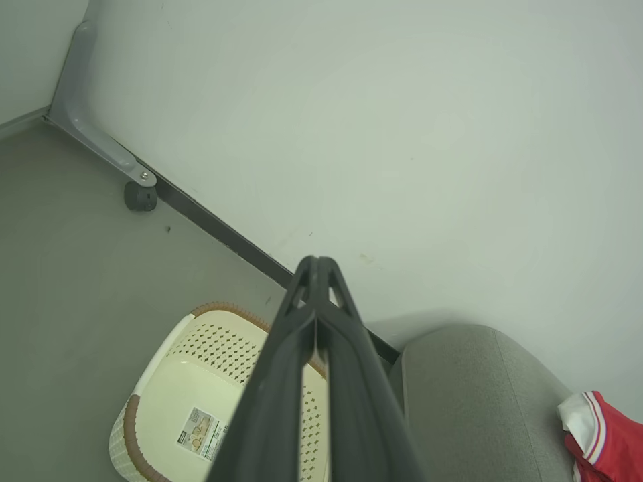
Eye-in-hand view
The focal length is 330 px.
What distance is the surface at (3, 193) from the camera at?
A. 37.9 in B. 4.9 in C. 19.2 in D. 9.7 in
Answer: C.
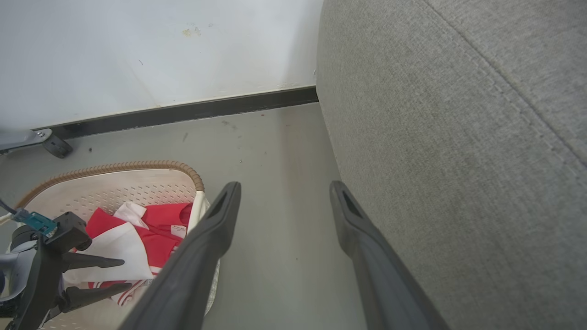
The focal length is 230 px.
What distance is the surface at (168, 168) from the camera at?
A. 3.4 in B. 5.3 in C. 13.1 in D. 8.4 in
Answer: C.
